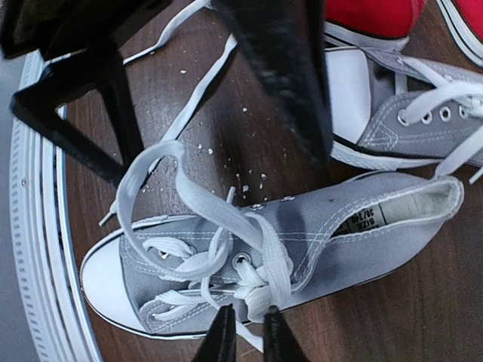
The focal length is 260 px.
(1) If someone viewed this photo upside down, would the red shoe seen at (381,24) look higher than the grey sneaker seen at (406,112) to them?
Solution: No
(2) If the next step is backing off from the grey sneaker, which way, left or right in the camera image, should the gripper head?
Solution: Left
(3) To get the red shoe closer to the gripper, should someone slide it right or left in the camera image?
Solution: Left
